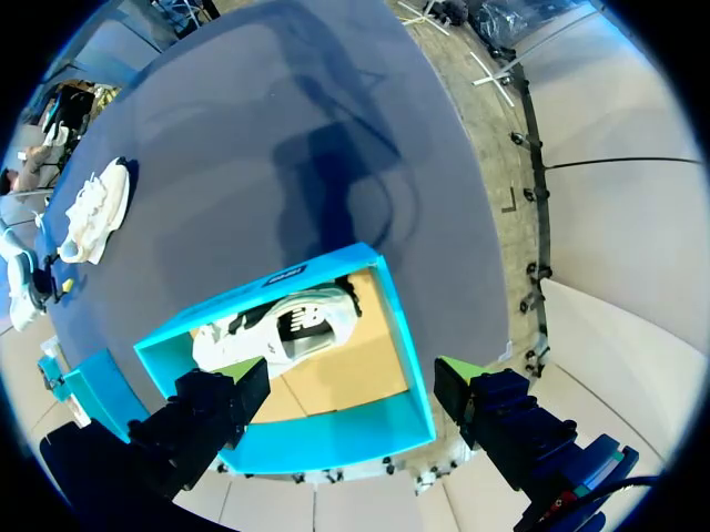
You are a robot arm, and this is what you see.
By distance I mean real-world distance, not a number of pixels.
* **distance the point at (412, 254) to the point at (538, 333):** 68.4 inches.
* **distance the point at (355, 108) to the point at (314, 384):** 18.8 inches.
* **distance the point at (211, 244) to the point at (212, 193):** 3.3 inches.
* **the point at (212, 193) distance to camera:** 12.4 inches.
* **the point at (355, 108) camera distance:** 12.0 inches.
* **depth of the point at (538, 333):** 53.1 inches.
